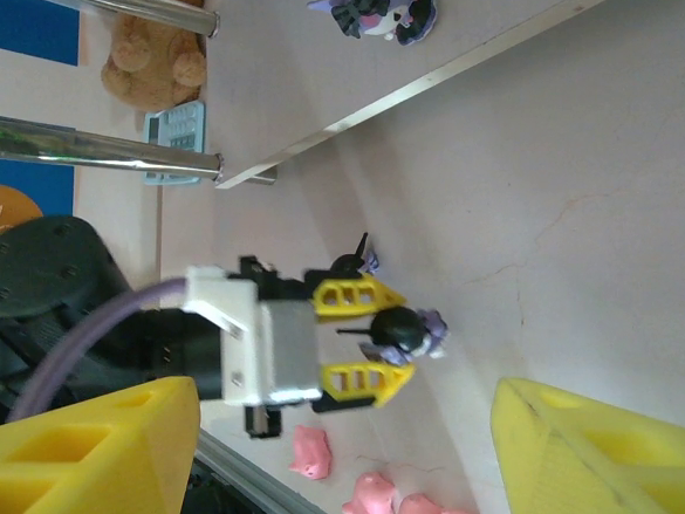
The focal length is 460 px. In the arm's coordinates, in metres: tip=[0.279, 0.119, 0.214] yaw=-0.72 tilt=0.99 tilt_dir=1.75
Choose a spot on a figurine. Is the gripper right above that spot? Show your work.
Figurine: pixel (379, 6)
Spot straight below the gripper: (662, 326)
Offset right in the image ≈ -0.084 m
Offset up in the image ≈ 0.160 m
Image right, in the arm's axes = (cos(yaw), sin(yaw)) = (cos(-0.72), sin(-0.72)) = (0.752, -0.659)
Image up, in the arm's axes = (-sin(yaw), cos(yaw)) = (0.659, 0.752)
Move = offset right × image right + offset up × image up = -0.084 × (0.752, -0.659) + 0.160 × (0.659, 0.752) = (0.042, 0.176) m
New position = tip + move = (0.279, 0.119) + (0.042, 0.176) = (0.321, 0.295) m
Distance to move = √(0.042² + 0.176²) = 0.181 m
Lined up (within 0.02 m)? 0.181 ≥ 0.02, so no
